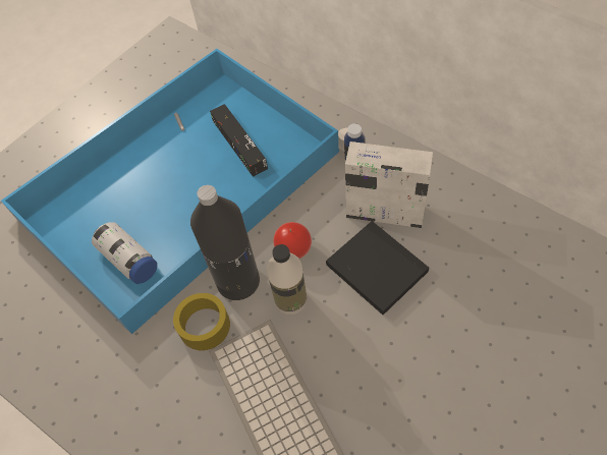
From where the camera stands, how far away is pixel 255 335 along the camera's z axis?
118.7cm

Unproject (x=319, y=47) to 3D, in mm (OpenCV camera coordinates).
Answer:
(40, -453, 1560)

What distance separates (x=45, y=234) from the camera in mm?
1363

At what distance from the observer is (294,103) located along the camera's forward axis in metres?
1.420

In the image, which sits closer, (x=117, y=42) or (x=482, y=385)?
(x=482, y=385)

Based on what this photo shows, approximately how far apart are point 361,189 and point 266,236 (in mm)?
233

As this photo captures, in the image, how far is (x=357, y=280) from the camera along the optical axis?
1228 millimetres

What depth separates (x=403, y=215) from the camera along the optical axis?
127.8 cm

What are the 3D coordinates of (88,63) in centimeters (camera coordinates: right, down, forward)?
(-86.4, -66.0, 256.6)

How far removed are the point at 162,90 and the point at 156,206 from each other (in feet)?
0.946

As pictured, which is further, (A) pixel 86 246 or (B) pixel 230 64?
(B) pixel 230 64

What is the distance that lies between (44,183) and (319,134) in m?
0.608

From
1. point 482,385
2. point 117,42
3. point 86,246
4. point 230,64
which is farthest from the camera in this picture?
point 117,42

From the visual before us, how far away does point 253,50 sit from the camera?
175.7 cm

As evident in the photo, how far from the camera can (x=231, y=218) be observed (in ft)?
3.445

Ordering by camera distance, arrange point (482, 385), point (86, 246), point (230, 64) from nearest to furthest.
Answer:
point (482, 385) < point (86, 246) < point (230, 64)

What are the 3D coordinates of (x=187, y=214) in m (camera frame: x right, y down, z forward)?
(-0.250, -0.029, 1.365)

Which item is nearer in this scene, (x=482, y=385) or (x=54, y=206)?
(x=482, y=385)

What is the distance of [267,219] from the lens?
134.6 cm

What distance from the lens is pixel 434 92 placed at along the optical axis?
55.58 inches

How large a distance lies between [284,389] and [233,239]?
292 mm

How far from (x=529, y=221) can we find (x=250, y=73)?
72.6 cm

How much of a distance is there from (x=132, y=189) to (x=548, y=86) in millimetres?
910
